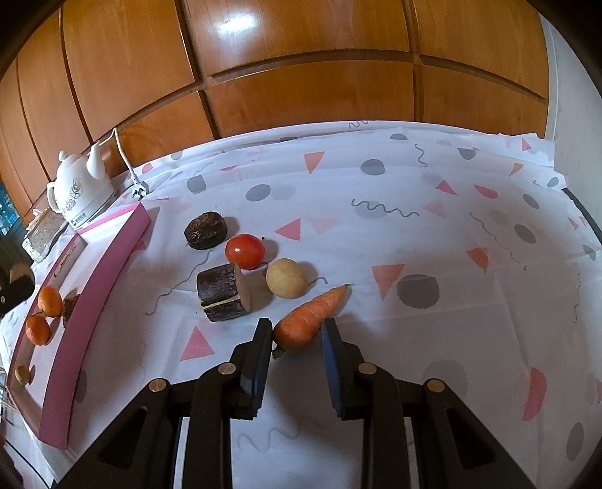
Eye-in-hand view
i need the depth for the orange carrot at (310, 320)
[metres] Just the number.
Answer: 0.120
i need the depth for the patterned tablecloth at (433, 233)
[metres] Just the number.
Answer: 0.174
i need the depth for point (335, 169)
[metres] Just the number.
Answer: 0.257
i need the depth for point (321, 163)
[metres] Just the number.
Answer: 0.255
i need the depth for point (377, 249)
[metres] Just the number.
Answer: 0.173
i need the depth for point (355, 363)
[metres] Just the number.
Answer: 0.080
